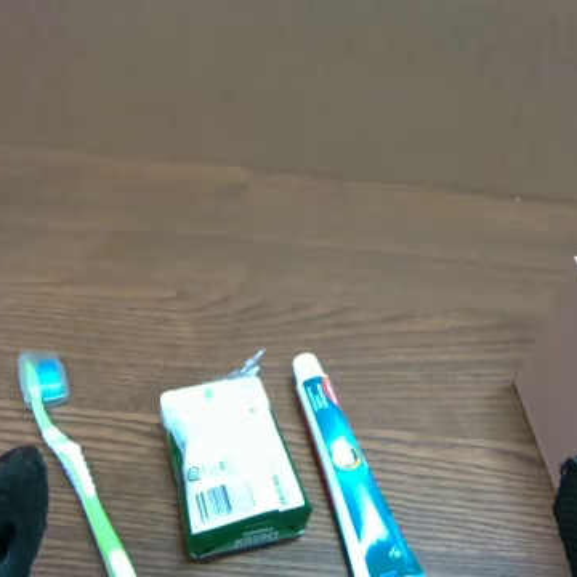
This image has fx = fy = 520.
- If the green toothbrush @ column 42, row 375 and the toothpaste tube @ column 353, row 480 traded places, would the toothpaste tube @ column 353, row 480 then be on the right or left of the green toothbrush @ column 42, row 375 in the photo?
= left
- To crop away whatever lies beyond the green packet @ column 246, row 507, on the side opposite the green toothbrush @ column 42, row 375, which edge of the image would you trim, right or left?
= right
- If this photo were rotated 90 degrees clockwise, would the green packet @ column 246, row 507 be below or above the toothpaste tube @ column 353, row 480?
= above
